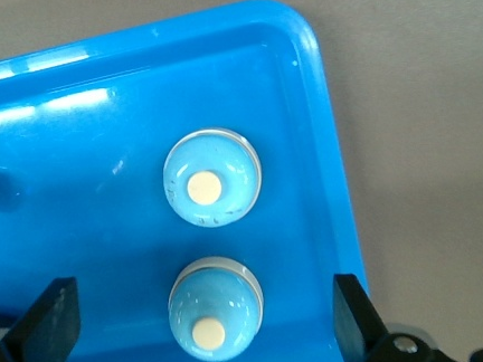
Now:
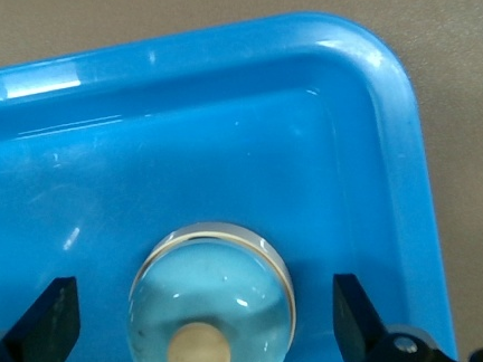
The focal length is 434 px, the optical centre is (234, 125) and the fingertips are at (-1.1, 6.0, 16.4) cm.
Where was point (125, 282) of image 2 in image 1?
[160, 167]
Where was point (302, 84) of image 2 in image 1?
[258, 42]
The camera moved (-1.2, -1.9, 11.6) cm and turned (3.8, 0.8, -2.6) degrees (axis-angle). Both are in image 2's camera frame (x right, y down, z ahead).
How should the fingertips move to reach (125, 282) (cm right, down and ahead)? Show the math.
Match in image 1: (160, 167)
Lens distortion: small
Without the rotation = (160, 167) rotated by (-3.8, -0.8, 2.6) degrees = (151, 193)
Disparity in y = 193 - 282 = -89 px
Pixels from centre = 193 - 125 = 68 px
Depth = (focal length * move down - pixels from centre * move ahead) / disparity = (434 * (-1.9) - 68 * 11.6) / (-89) = (-824.6 - 788.8) / (-89) = -1613.4 / (-89) = 18.1 cm
Right of the camera = (x - centre x) * depth / focal length = (125 - 234) * 18.1 / 434 = -4.5 cm
Down from the camera = (y - centre y) * depth / focal length = (282 - 125) * 18.1 / 434 = 6.5 cm
Offset = (right, down, depth) - fingertips = (-4.5, 6.5, 18.1) - (-1.1, 6.0, 16.4) = (-3.4, 0.5, 1.7) cm
Between the fingers? no
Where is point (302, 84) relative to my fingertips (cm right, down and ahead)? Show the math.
Match in image 1: (258, 42)
Lens distortion: small
Without the rotation = (258, 42) rotated by (-3.8, -0.8, 2.6) degrees = (255, 73)
Disparity in x = 255 - 302 = -47 px
Pixels from centre = 255 - 234 = 21 px
Depth = (focal length * move right - pixels from centre * move ahead) / disparity = (434 * (-1.2) - 21 * 11.6) / (-47) = (-520.8 - 243.6) / (-47) = -764.4 / (-47) = 16.3 cm
Right of the camera = (x - centre x) * depth / focal length = (302 - 234) * 16.3 / 434 = 2.6 cm
Down from the camera = (y - centre y) * depth / focal length = (84 - 125) * 16.3 / 434 = -1.5 cm
Offset = (right, down, depth) - fingertips = (2.6, -1.5, 16.3) - (-1.1, 6.0, 16.4) = (3.7, -7.5, -0.1) cm
Between the fingers? no
